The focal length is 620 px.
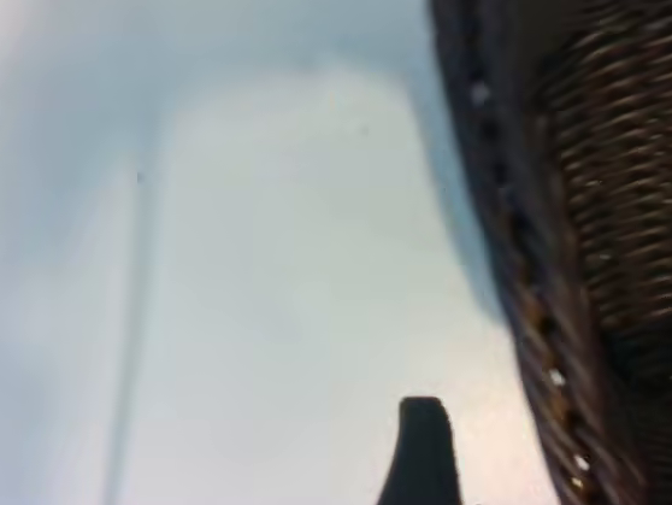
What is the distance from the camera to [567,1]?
0.228 m

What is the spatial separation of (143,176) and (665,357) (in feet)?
0.722

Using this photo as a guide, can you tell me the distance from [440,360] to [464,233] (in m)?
0.055

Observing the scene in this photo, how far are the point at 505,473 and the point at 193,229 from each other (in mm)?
167

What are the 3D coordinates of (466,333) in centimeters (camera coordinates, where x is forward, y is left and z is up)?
(25.8, -5.4, -3.3)

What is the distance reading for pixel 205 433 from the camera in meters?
0.271

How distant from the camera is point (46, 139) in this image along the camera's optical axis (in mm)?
243

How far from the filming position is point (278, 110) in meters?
0.236

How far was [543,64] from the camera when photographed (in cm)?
23.3

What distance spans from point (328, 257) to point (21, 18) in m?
0.146

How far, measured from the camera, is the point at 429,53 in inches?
9.16

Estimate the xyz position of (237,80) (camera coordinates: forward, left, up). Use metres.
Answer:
(0.233, 0.037, 0.065)

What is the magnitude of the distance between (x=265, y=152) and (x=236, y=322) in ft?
0.239

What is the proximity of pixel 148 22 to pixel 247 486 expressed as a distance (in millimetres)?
195

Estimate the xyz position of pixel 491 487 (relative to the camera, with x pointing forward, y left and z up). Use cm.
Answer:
(27.2, -6.7, -10.0)

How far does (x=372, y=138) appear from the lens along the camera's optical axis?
0.777 feet

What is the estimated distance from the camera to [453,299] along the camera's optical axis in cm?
25.4

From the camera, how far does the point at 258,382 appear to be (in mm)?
269
